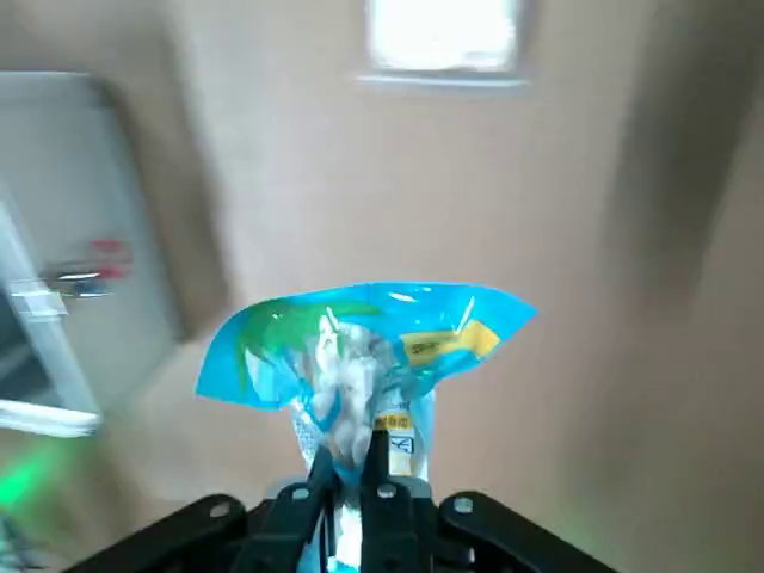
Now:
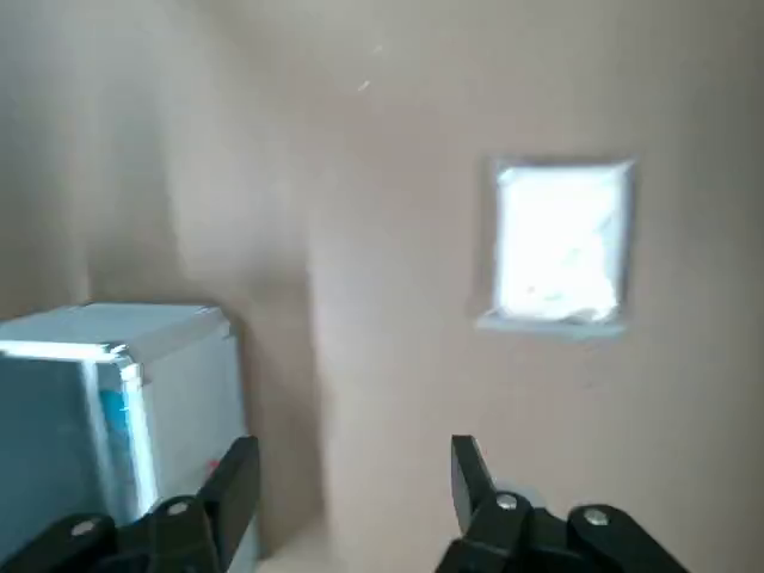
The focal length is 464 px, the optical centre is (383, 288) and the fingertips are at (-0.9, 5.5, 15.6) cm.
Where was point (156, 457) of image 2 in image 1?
[22, 230]
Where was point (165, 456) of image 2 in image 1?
[33, 230]
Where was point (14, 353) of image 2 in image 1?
out of view
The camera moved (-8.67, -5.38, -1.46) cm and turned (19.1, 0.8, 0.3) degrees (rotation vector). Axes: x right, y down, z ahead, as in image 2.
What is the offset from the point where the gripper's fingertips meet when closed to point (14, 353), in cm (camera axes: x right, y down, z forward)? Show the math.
In image 1: out of view, so can't triangulate
Depth by eye ≈ 29.0 cm
Right of the camera ≈ -23.3 cm
Down from the camera ≈ 4.1 cm
Offset = (right, down, depth) - fingertips = (-23.3, 4.1, 29.0) - (-0.9, 5.5, 15.6) = (-22.4, -1.4, 13.4) cm
If I closed now, would that point be between the fingertips? no
